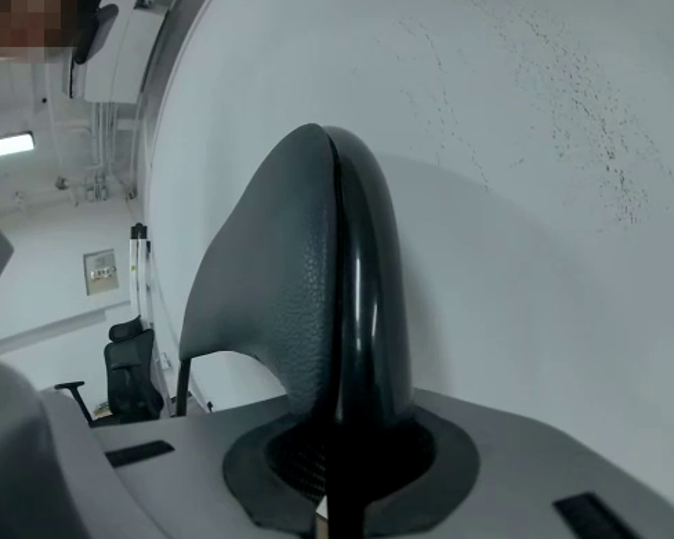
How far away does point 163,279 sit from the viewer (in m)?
1.278

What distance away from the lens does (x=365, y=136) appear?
0.165m

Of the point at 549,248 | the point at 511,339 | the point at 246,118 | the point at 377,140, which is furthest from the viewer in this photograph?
the point at 246,118

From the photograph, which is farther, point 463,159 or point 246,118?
point 246,118

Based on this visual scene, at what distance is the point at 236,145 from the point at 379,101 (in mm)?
274

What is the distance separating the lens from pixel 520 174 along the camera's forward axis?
9.7 cm

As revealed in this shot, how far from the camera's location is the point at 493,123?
100 millimetres

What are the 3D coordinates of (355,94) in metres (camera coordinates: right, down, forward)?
(0.014, -0.164, 0.162)

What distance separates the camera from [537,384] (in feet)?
0.333

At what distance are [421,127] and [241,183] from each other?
0.291 m

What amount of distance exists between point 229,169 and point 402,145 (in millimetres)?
327

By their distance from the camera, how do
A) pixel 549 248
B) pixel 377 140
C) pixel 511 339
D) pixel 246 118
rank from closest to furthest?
pixel 549 248, pixel 511 339, pixel 377 140, pixel 246 118

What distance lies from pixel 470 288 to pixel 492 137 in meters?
0.106

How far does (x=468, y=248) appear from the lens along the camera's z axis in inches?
5.04

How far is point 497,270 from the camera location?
0.383 feet

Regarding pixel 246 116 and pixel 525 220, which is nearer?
pixel 525 220

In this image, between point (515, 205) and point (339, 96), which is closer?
point (515, 205)

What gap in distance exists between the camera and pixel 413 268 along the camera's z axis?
0.518 ft

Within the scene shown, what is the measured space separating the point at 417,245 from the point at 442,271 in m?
0.028

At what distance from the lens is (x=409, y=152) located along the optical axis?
0.143 metres

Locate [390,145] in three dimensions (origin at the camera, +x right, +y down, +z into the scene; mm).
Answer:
(42, -101, 152)

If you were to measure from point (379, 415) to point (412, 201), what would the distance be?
14.1 cm

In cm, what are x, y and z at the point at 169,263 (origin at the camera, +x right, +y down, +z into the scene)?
(-89.5, -3.6, 96.4)
